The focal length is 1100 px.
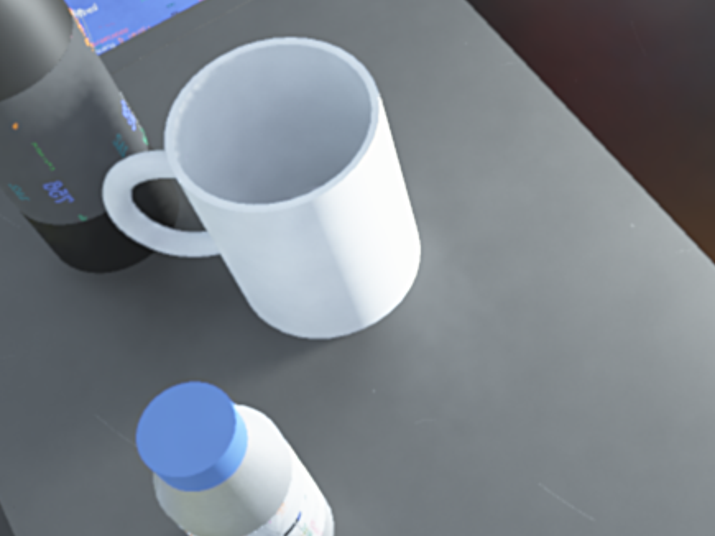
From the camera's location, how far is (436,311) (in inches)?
17.92

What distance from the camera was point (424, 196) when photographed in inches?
19.13

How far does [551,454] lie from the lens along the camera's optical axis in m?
0.414

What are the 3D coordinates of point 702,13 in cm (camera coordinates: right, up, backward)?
(17.2, 12.7, -53.5)

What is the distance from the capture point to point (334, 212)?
0.389 meters

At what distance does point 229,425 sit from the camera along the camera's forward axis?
1.082ft

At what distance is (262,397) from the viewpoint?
0.451m

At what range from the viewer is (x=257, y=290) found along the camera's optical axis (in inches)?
17.22

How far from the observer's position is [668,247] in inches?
17.69

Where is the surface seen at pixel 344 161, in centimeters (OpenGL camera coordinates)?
(-0.5, 4.6, -47.7)

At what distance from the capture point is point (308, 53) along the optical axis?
419mm
